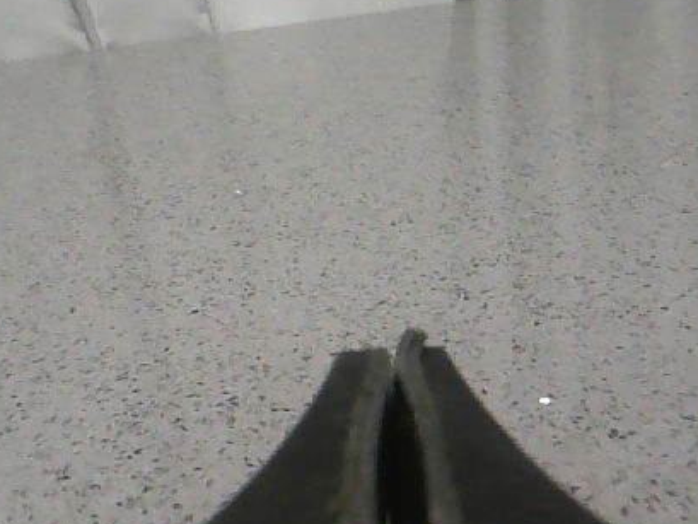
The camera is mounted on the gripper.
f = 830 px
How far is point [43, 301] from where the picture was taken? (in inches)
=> Approximately 13 in
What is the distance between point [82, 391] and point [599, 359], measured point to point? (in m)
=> Approximately 0.16 m
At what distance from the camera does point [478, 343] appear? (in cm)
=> Approximately 27 cm
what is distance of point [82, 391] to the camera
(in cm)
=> Approximately 28 cm
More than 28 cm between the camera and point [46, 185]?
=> Yes
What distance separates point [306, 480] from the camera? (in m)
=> Approximately 0.08 m
